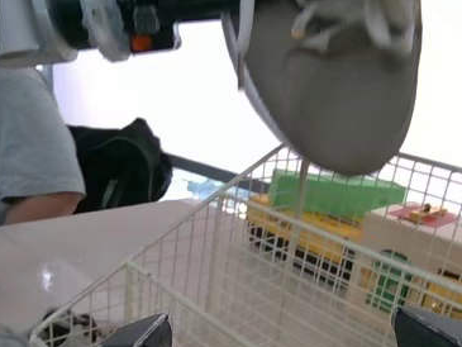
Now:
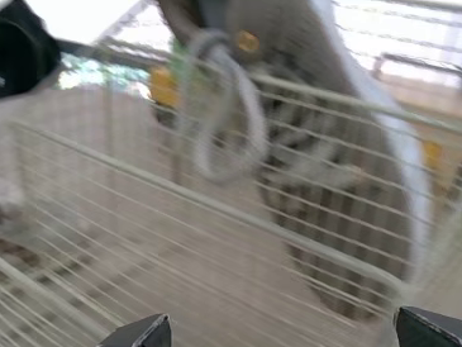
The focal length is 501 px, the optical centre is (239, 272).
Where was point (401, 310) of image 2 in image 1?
on the gripper
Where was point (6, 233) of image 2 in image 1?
out of view
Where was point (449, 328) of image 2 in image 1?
on the gripper
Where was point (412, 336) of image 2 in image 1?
on the gripper
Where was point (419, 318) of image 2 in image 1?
on the gripper
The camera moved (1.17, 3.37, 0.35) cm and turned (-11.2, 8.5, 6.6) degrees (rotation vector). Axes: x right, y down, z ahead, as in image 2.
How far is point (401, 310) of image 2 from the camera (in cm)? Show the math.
Same point in image 1: it moves with the camera, so can't triangulate
Estimated depth ~ 10.0 cm
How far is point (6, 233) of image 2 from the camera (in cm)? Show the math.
Same point in image 1: out of view, so can't triangulate
Estimated depth ~ 37.0 cm
